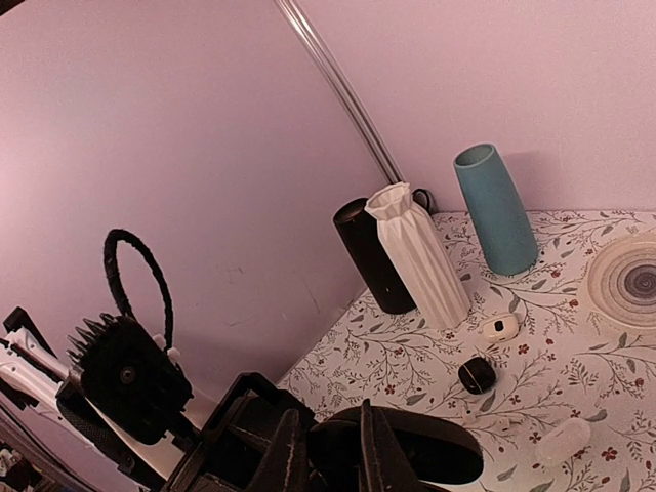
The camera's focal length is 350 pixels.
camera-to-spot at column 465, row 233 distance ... 717 millimetres
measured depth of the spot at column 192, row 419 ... 153 millimetres
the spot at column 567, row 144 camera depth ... 494 millimetres
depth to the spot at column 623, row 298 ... 355 millimetres
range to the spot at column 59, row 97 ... 464 millimetres
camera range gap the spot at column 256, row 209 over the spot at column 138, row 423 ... 586 millimetres
